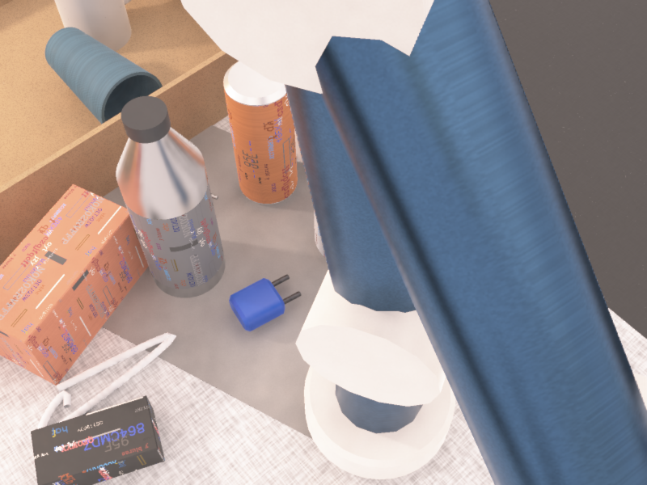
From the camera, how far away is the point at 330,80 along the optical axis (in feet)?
0.809

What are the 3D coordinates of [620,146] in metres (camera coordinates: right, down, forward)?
(0.677, -0.218, 1.750)

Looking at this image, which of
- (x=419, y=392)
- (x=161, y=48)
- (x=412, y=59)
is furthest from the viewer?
(x=161, y=48)

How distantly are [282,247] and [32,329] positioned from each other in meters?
0.218

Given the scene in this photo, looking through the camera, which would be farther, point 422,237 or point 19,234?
point 19,234

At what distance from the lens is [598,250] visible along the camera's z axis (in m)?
1.594

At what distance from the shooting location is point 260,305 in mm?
609

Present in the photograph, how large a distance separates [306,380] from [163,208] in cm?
16.1

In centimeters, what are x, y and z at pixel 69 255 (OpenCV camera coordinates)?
(-18.9, 0.9, 57.2)

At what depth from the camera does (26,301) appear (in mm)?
550

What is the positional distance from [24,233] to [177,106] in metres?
0.173

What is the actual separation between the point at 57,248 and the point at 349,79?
39.9 cm

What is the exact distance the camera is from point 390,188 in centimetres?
25.0

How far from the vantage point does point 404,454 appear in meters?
0.528

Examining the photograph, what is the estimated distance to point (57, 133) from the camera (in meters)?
0.738

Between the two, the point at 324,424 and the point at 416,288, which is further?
the point at 324,424

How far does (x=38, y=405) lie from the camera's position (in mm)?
588
